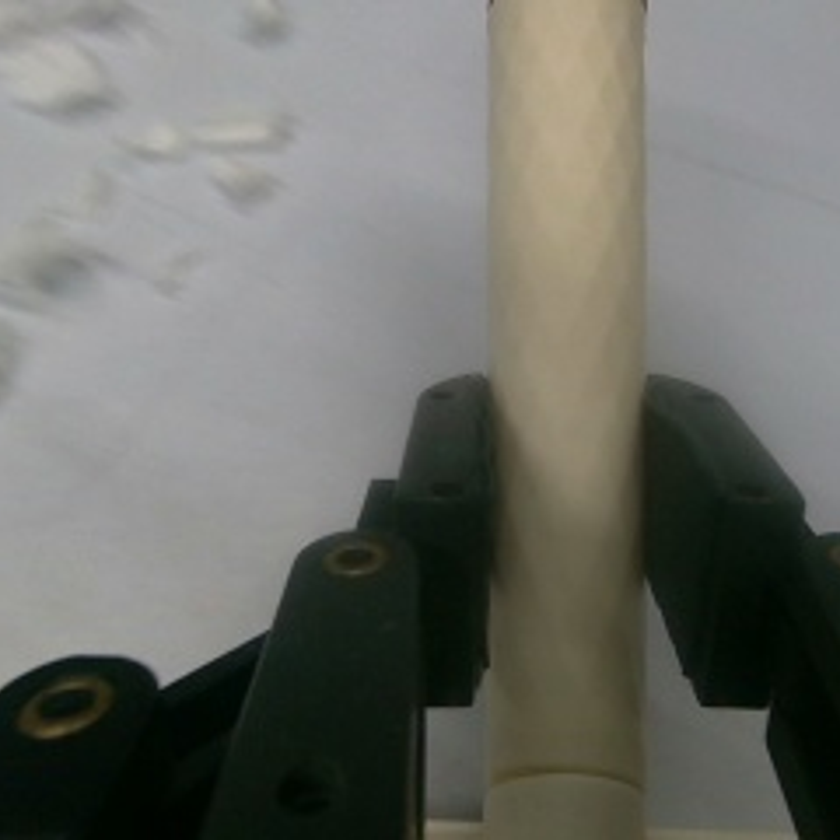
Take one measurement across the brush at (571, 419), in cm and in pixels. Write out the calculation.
Real span ≈ 1.8 cm
Edges: (500, 419), (640, 420)
Span in pixels = √((640 - 500)² + (420 - 419)²) = 140 px
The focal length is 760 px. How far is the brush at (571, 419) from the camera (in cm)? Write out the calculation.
Distance = focal length · real span / span in pixels = 760 · 1.8 / 140 = 9.8 cm
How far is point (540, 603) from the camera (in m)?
0.091
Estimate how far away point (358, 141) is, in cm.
18.2
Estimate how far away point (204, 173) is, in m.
0.179
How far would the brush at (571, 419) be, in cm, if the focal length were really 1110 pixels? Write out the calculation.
Distance = focal length · real span / span in pixels = 1110 · 1.8 / 140 = 14.3 cm
